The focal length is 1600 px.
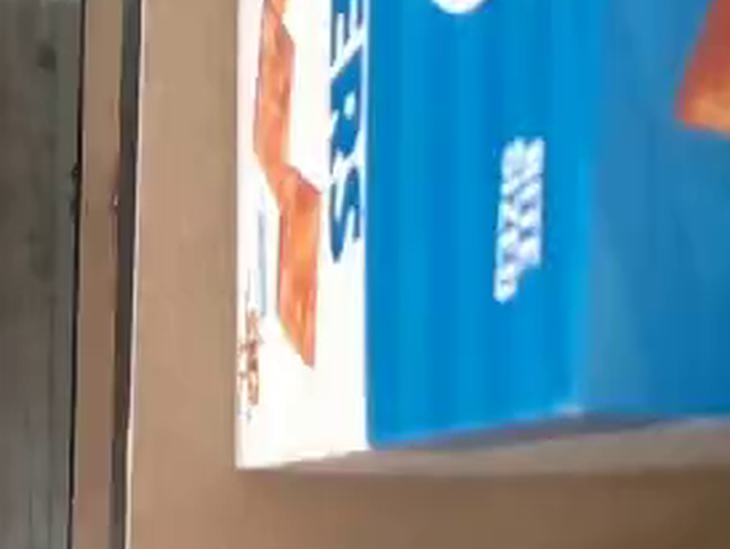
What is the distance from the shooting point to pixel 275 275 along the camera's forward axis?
26.4cm

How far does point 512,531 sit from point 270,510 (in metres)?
0.050

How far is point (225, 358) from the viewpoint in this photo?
0.323 metres

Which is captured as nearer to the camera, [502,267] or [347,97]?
[502,267]

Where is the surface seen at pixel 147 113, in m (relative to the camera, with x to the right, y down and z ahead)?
(-0.044, -0.033, 0.329)

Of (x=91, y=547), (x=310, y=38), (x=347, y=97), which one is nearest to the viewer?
(x=347, y=97)

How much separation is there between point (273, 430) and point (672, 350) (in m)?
0.159

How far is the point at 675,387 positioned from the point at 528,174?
0.089 feet

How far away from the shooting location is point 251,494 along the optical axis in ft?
1.049

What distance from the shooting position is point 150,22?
0.332 metres

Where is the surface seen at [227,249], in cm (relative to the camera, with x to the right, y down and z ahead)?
(-2.8, -0.5, 32.7)

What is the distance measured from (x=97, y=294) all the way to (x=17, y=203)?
106mm

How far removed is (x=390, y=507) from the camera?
324mm

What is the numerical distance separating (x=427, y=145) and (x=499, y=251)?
0.031 m

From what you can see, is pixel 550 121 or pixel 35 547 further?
pixel 35 547

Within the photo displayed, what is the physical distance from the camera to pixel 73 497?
3.172 feet

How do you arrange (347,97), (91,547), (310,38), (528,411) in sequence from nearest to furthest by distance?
(528,411)
(347,97)
(310,38)
(91,547)

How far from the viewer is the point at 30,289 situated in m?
1.035

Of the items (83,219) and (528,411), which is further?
(83,219)

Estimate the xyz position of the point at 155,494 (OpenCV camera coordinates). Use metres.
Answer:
(-0.042, 0.044, 0.316)

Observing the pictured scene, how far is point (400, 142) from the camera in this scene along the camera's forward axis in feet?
0.596

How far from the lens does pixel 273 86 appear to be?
0.271 m

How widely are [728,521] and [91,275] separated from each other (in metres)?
0.690
